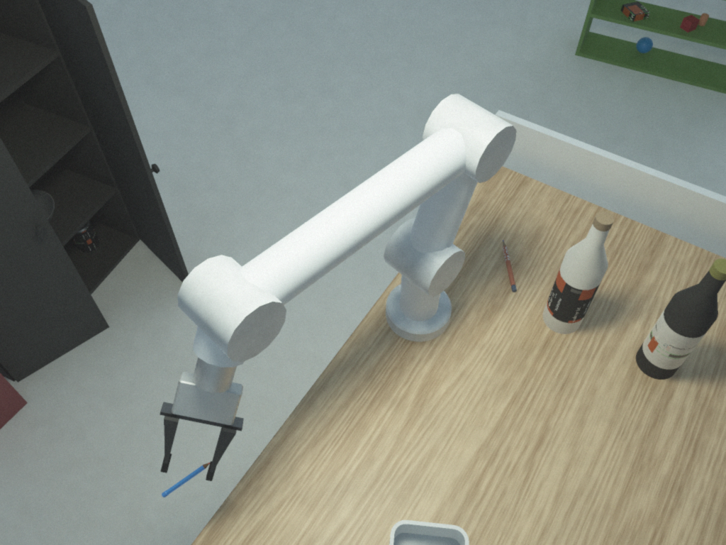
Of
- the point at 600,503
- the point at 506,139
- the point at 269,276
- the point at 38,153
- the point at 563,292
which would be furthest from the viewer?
the point at 38,153

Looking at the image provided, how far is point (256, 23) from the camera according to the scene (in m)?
3.063

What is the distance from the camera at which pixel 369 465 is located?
1.143 metres

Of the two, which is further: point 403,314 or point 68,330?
point 68,330

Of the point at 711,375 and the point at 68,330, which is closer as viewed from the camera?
the point at 711,375

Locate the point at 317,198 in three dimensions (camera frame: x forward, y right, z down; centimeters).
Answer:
(238.4, -16.6, -26.9)

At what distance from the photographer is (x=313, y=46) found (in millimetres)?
2949

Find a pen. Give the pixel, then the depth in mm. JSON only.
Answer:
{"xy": [509, 267], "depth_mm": 1390}

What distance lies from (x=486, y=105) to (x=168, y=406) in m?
2.109

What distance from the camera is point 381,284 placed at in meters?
2.150

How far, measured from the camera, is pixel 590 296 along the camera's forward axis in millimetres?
1207

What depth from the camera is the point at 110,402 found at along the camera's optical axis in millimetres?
1898

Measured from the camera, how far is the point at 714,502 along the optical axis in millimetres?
1102

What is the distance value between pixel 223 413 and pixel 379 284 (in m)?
1.247

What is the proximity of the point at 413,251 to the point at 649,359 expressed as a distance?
491 mm

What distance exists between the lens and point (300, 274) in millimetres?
884

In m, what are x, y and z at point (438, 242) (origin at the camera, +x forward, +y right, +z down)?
(1.114, 0.128, -0.051)

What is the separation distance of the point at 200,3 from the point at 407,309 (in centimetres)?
249.7
